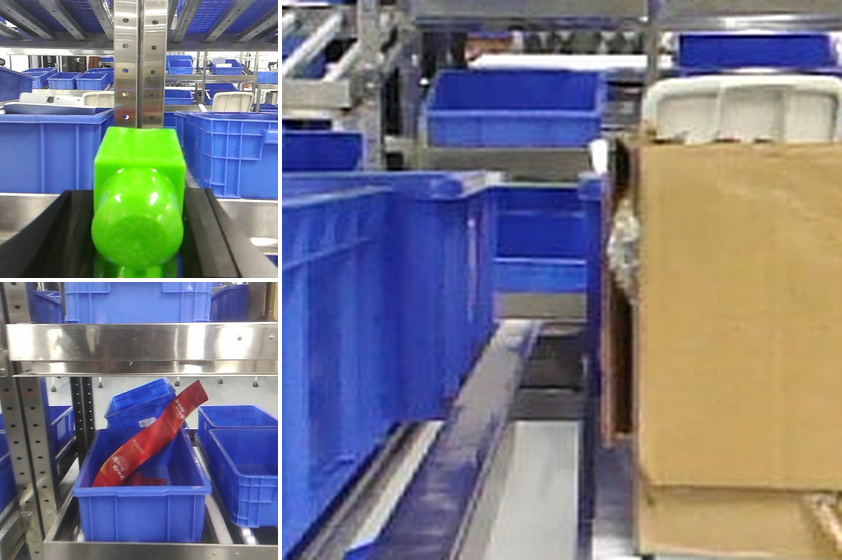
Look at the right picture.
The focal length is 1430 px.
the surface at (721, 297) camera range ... 62.5 centimetres
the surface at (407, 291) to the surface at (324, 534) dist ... 30.5 centimetres
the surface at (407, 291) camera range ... 98.1 centimetres
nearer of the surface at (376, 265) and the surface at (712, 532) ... the surface at (712, 532)
